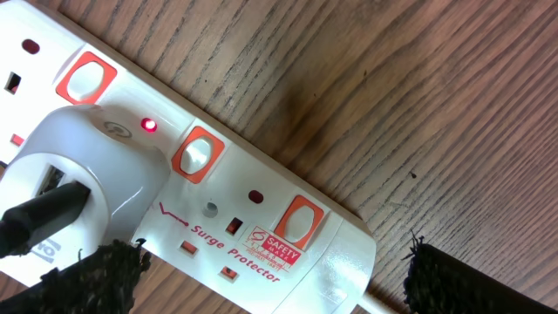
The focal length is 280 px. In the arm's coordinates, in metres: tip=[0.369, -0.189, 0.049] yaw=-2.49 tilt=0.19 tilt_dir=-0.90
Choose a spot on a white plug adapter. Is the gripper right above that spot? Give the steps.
White plug adapter: at (88, 184)
Going straight down, the gripper lands at: (276, 216)
Error right in the picture ≈ -0.061 m
Error up in the picture ≈ 0.025 m
Picture right, in the arm's axes = (cos(yaw), sin(yaw)) = (cos(-2.49), sin(-2.49)) = (-0.795, -0.606)
Picture up, in the arm's axes = (-sin(yaw), cos(yaw)) = (0.606, -0.795)
Move = error right * picture right + error up * picture up = -0.061 * (-0.795, -0.606) + 0.025 * (0.606, -0.795) = (0.064, 0.017) m
Goal = tip + move = (0.369, -0.189) + (0.064, 0.017) = (0.433, -0.172) m
Distance to move = sqrt(0.064^2 + 0.017^2) = 0.066 m
Lined up (within 0.02 m)? 0.066 >= 0.02, so no
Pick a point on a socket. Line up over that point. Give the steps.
Socket: at (262, 228)
Going straight down, the gripper lands at: (276, 216)
Error right in the picture ≈ -0.006 m
Error up in the picture ≈ -0.005 m
Picture right, in the arm's axes = (cos(yaw), sin(yaw)) = (cos(-2.49), sin(-2.49)) = (-0.795, -0.606)
Picture up, in the arm's axes = (-sin(yaw), cos(yaw)) = (0.606, -0.795)
Move = error right * picture right + error up * picture up = -0.006 * (-0.795, -0.606) + (-0.005) * (0.606, -0.795) = (0.002, 0.008) m
Goal = tip + move = (0.369, -0.189) + (0.002, 0.008) = (0.371, -0.181) m
Distance to move = sqrt(0.002^2 + 0.008^2) = 0.008 m
Lined up already (within 0.02 m)? 0.008 < 0.02, so yes
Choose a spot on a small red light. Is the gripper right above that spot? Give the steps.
Small red light: at (150, 126)
Going straight down, the gripper lands at: (276, 216)
Error right in the picture ≈ -0.054 m
Error up in the picture ≈ 0.040 m
Picture right, in the arm's axes = (cos(yaw), sin(yaw)) = (cos(-2.49), sin(-2.49)) = (-0.795, -0.606)
Picture up, in the arm's axes = (-sin(yaw), cos(yaw)) = (0.606, -0.795)
Move = error right * picture right + error up * picture up = -0.054 * (-0.795, -0.606) + 0.040 * (0.606, -0.795) = (0.067, 0.001) m
Goal = tip + move = (0.369, -0.189) + (0.067, 0.001) = (0.436, -0.188) m
Distance to move = sqrt(0.067^2 + 0.001^2) = 0.067 m
Lined up (within 0.02 m)? 0.067 >= 0.02, so no
